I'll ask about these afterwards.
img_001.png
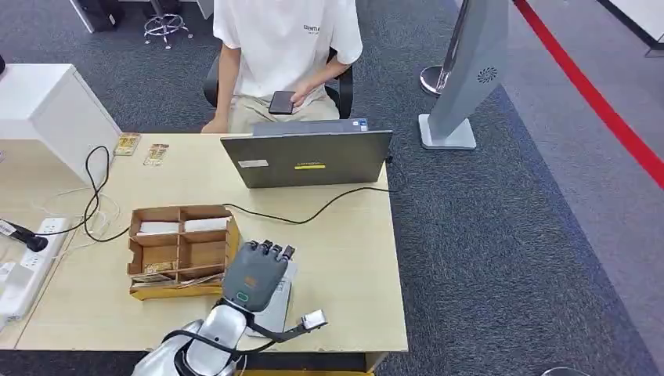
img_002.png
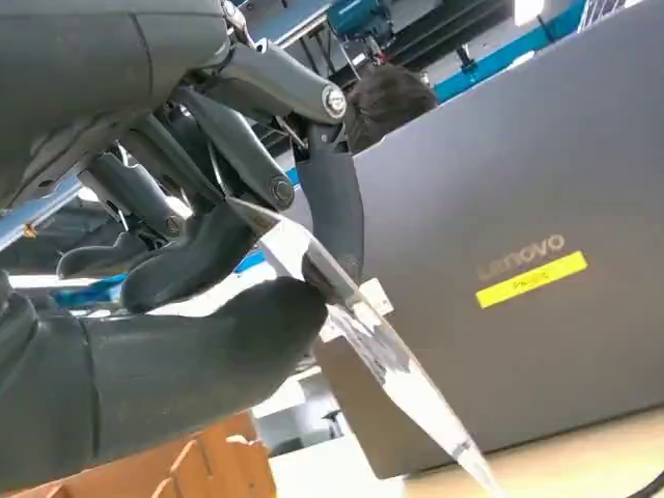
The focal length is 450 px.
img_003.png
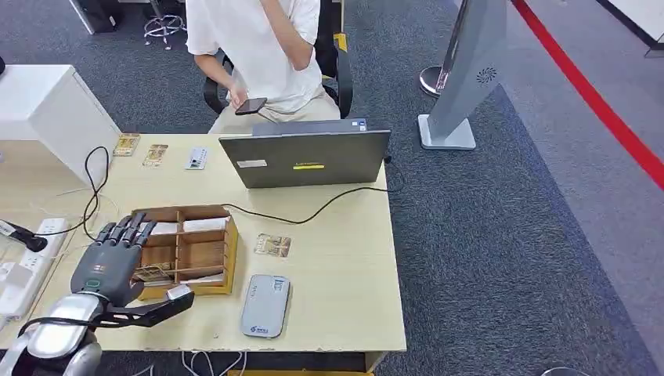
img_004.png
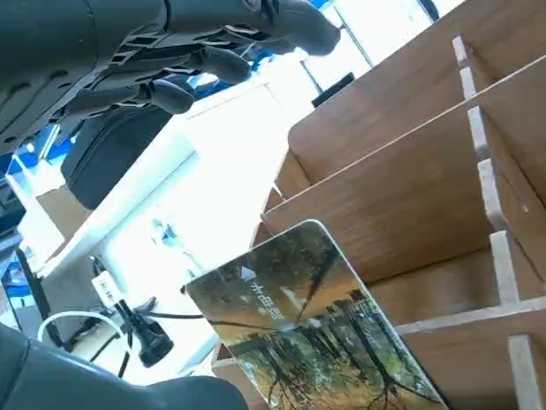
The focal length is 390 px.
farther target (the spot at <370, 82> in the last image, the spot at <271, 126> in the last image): spot at <271, 126> in the last image
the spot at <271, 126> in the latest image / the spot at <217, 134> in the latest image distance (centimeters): 11
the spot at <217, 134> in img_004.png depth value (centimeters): 52
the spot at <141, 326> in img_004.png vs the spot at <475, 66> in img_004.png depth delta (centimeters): 24
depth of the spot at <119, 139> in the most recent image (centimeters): 64
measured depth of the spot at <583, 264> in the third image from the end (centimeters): 30
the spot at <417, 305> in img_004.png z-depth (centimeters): 15
